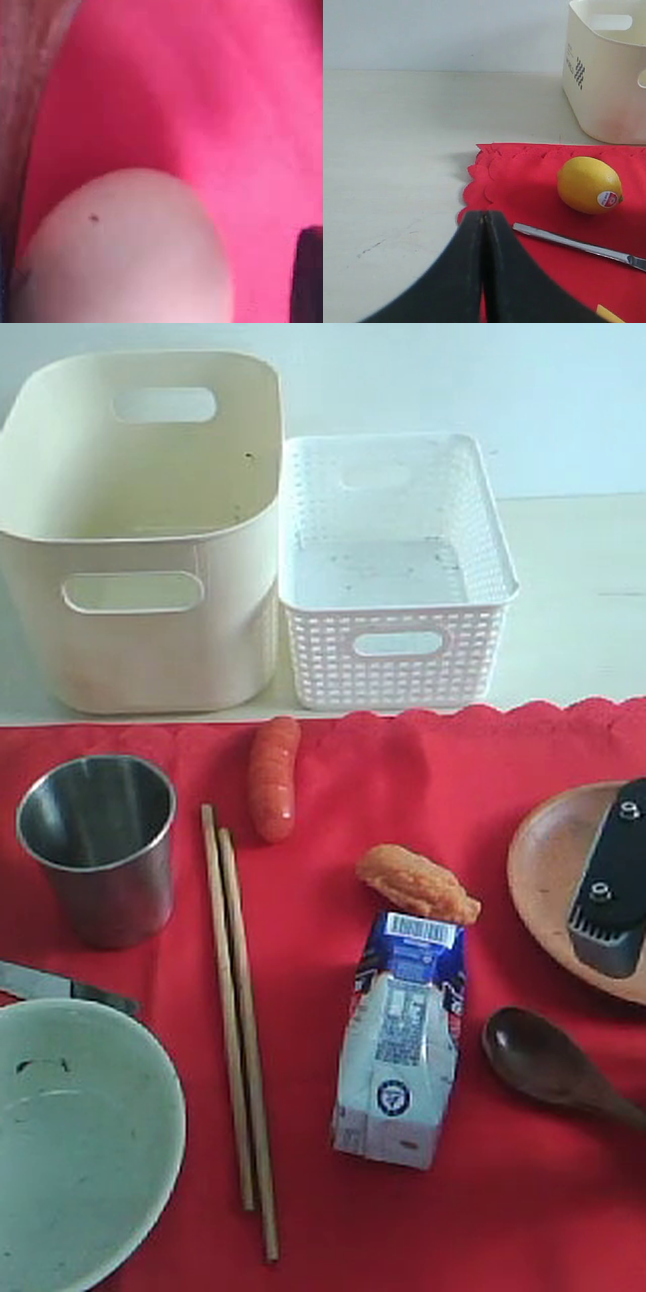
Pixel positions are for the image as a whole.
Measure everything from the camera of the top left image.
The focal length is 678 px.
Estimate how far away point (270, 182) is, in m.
0.137
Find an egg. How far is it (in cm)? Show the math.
Pixel: (121, 312)
Opposite edges: (12, 306), (232, 306)
Size in the image = 232 - 12 = 220 px
Actual size ≈ 3.8 cm
Depth = focal length · actual size / size in the image = 678 · 3.8 / 220 = 11.7 cm
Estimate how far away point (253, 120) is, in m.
0.134
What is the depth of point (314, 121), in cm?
13.3
